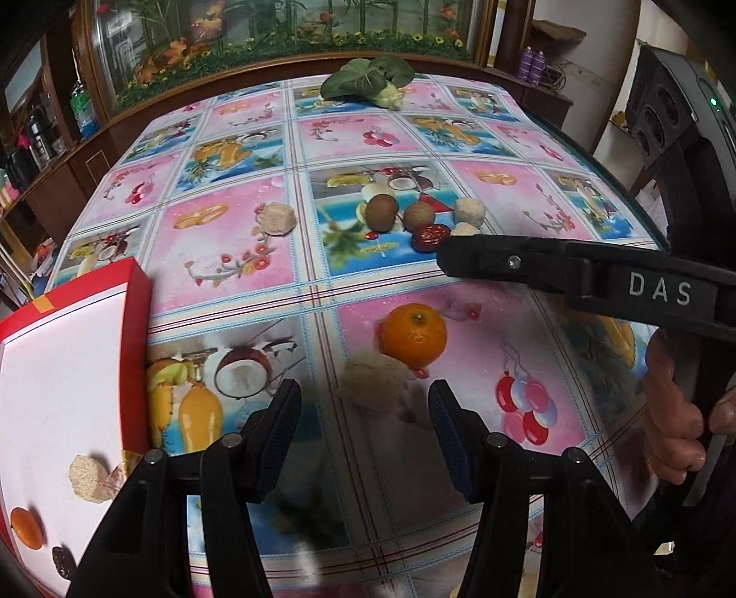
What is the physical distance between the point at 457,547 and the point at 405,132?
15.29 inches

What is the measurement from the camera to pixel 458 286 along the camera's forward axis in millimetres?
175

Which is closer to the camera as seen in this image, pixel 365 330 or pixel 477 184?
pixel 365 330

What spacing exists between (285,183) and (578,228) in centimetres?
29.5

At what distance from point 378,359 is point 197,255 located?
0.514 feet

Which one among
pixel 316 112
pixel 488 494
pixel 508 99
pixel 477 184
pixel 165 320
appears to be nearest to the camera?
pixel 488 494

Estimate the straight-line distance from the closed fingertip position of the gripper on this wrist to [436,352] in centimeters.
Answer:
3.8

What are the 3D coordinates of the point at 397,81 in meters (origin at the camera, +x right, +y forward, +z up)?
(0.052, 0.340, 0.366)

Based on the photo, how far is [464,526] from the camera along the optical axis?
0.332ft

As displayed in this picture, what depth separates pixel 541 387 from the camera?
0.140 metres

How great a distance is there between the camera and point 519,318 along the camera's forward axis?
164mm

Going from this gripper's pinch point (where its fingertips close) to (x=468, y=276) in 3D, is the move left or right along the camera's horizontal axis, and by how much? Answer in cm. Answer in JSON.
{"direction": "right", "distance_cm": 4.5}

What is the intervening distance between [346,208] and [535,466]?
20.4cm

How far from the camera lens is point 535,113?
42.4 centimetres

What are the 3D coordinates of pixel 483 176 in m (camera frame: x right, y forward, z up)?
(0.122, 0.251, 0.139)

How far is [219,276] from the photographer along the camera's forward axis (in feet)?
0.568

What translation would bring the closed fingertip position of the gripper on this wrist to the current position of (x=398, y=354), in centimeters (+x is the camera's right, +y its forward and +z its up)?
(1.6, 0.1, 1.5)

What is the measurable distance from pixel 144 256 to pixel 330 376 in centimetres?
19.0

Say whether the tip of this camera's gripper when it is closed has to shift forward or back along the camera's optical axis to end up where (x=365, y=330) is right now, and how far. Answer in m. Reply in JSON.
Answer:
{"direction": "forward", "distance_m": 0.026}

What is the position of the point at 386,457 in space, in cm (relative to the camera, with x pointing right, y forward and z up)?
(1.0, 12.1, -6.9)

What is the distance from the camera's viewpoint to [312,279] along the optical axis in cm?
17.4

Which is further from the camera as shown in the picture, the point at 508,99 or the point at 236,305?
the point at 508,99

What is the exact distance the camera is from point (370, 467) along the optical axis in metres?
0.119

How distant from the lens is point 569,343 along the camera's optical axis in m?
0.156

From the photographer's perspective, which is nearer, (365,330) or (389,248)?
(365,330)

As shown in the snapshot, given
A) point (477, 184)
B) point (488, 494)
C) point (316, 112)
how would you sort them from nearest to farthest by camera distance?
point (488, 494) < point (477, 184) < point (316, 112)

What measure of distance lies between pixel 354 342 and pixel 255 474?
0.310 ft
